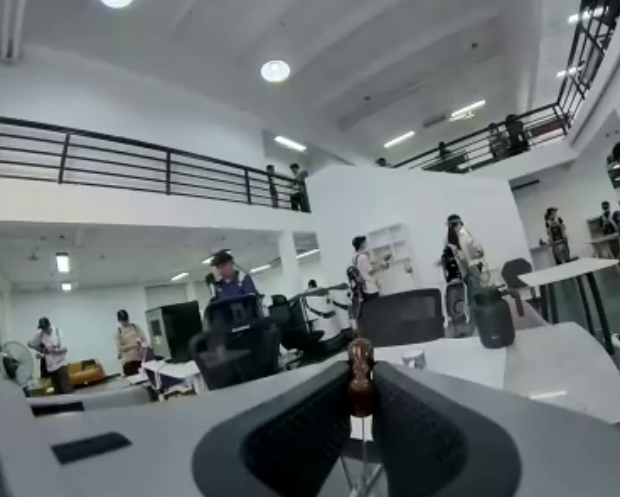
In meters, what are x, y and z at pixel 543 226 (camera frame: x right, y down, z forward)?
(4.991, -0.470, 4.064)

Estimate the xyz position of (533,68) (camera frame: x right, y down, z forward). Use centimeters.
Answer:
(476.9, -414.2, 355.3)

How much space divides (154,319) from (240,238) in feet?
10.322

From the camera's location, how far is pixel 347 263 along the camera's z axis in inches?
192.90

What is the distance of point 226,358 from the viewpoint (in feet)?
4.215

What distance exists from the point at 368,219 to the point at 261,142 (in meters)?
3.077

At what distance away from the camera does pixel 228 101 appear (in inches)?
198.09

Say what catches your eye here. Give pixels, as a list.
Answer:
- spoon [358,364]

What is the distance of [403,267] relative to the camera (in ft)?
13.503

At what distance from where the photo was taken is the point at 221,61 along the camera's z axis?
15.755 feet

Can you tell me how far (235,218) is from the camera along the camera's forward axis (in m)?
4.383

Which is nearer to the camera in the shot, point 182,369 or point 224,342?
point 224,342

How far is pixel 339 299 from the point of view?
451.2 cm

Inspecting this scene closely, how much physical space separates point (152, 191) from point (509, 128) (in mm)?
6871

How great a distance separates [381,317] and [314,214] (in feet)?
14.471

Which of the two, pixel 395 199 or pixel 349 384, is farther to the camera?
pixel 395 199

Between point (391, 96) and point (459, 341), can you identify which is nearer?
point (459, 341)

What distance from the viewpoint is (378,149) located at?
27.318ft
